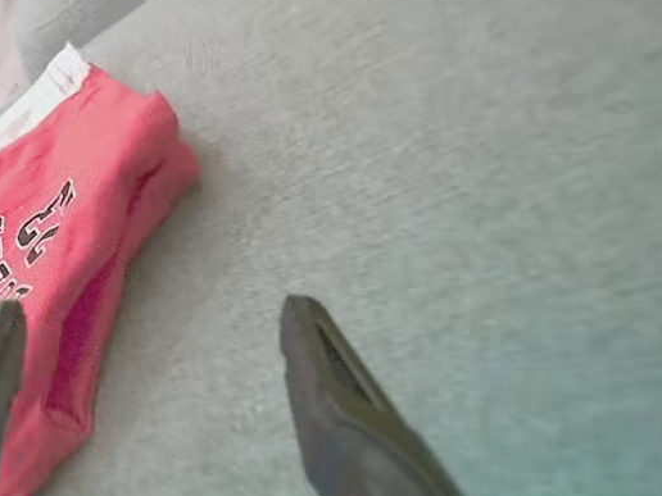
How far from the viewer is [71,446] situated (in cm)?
15.4

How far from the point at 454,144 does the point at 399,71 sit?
0.034 meters

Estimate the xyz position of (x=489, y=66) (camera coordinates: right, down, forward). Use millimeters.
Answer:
(38, -45, 176)

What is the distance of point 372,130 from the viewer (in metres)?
0.180

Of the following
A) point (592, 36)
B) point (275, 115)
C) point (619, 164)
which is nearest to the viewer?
point (619, 164)

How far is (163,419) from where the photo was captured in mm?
153

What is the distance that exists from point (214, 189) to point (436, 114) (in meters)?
0.064

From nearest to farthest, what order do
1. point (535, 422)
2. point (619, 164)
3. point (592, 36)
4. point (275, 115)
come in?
point (535, 422) → point (619, 164) → point (592, 36) → point (275, 115)

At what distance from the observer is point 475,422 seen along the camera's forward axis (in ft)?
0.423

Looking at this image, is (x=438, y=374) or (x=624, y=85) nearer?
(x=438, y=374)

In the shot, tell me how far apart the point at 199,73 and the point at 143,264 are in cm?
8.7

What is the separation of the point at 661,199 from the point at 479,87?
0.169 feet

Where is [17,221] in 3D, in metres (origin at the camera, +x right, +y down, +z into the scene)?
(-0.116, -0.011, 0.219)

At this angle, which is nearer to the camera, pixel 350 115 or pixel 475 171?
pixel 475 171

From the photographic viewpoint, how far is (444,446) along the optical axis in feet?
0.420

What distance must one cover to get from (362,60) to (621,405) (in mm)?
117

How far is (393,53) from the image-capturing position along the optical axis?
19.4 cm

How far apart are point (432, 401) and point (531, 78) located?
0.271ft

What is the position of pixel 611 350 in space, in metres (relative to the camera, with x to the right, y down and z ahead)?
(0.047, 0.018, 0.128)

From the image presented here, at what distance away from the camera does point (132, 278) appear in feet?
0.608

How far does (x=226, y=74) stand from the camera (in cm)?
22.7

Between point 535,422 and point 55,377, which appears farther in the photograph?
point 55,377

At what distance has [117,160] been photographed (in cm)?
16.2
